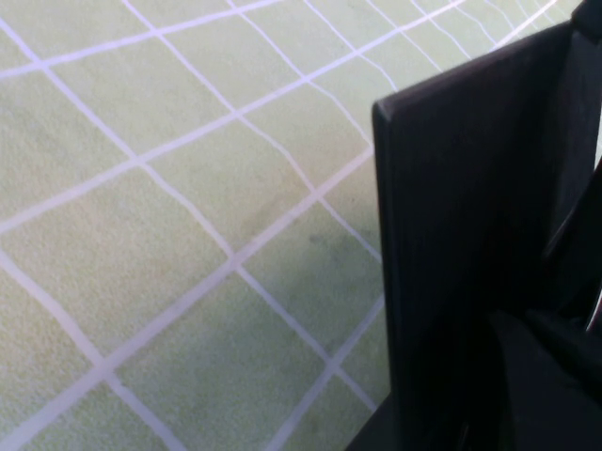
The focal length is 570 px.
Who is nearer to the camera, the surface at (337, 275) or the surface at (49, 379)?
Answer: the surface at (49, 379)
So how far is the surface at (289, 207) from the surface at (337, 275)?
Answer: roughly 2.7 cm
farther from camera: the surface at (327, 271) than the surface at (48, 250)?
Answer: yes
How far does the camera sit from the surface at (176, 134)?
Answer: roughly 17.4 cm
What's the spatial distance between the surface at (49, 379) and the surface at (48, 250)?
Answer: roughly 3.1 cm
